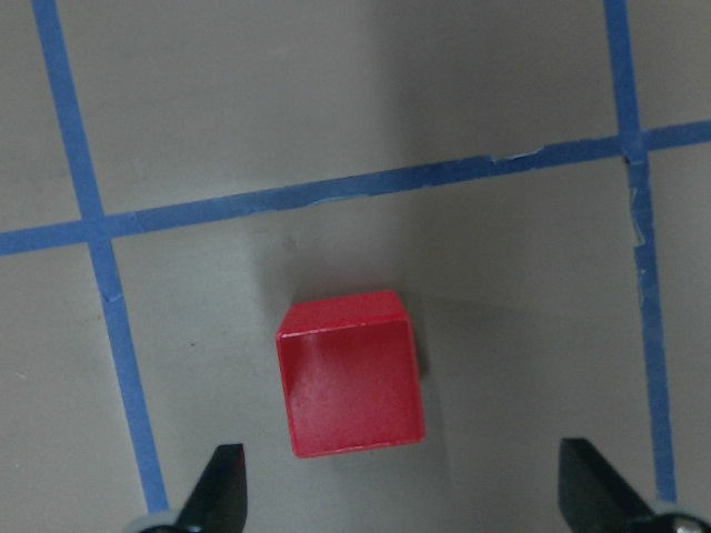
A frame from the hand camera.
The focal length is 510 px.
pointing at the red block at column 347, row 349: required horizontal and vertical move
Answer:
Left 0.016 m, up 0.027 m
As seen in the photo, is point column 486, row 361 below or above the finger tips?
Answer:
Above
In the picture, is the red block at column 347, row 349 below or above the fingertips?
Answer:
Above
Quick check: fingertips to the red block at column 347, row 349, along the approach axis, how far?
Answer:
0.024 m
